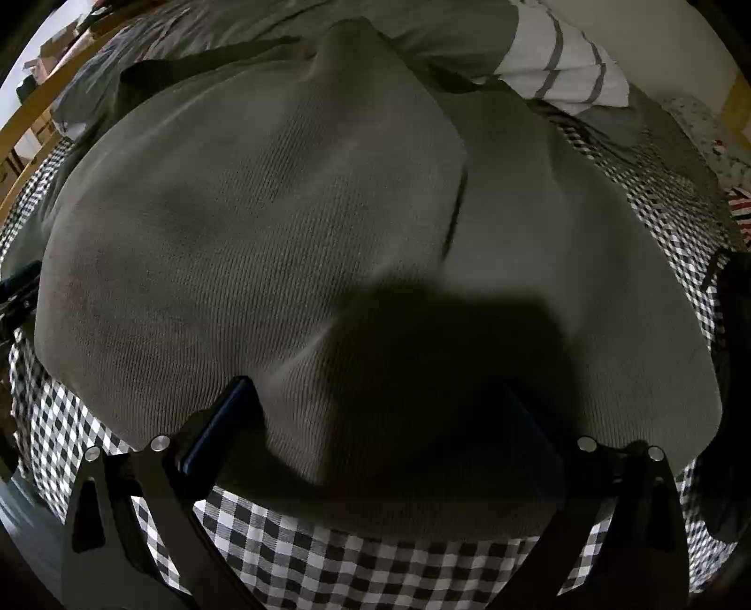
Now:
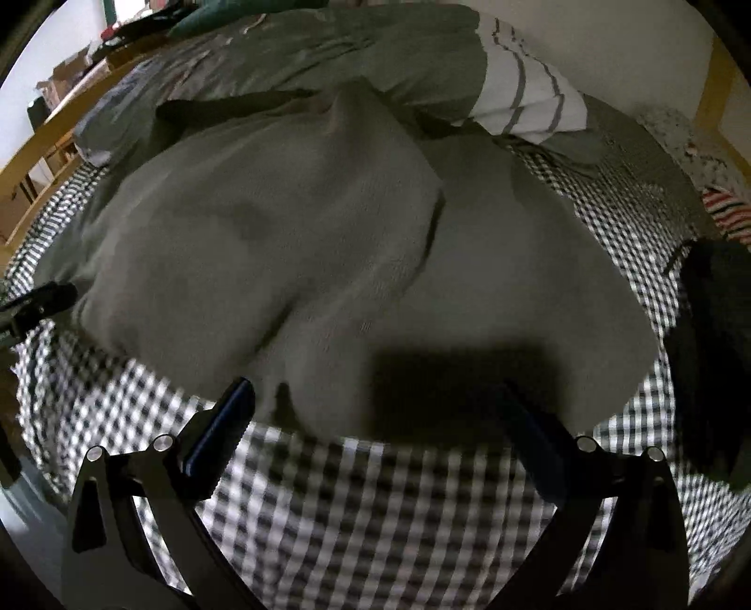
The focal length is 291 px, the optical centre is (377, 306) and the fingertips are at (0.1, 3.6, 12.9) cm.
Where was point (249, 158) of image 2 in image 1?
[203, 116]
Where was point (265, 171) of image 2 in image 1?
[222, 132]
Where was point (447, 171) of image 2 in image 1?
[469, 133]
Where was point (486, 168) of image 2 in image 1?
[518, 133]
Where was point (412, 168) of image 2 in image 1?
[426, 125]
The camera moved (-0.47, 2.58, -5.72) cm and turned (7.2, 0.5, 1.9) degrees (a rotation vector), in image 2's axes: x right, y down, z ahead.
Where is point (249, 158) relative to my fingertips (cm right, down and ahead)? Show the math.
Match in image 1: (203, 116)
Lens distortion: too large to triangulate
Estimated depth ~ 17.1 cm
Right of the camera ~ -9.0 cm
Down from the camera ~ -10.4 cm
Offset = (right, down, depth) - fingertips = (-9.0, -10.4, 17.1) - (0.1, 3.6, 12.9) = (-9.1, -14.0, 4.2) cm
Between the fingers? no
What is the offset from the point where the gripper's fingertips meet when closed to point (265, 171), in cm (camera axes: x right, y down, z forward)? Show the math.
Match in image 1: (222, 132)
Lens distortion: too large to triangulate
Estimated depth ~ 16.6 cm
Right of the camera ~ -7.3 cm
Down from the camera ~ -8.9 cm
Offset = (right, down, depth) - fingertips = (-7.3, -8.9, 16.6) - (0.1, 3.6, 12.9) = (-7.4, -12.5, 3.7) cm
Between the fingers? no
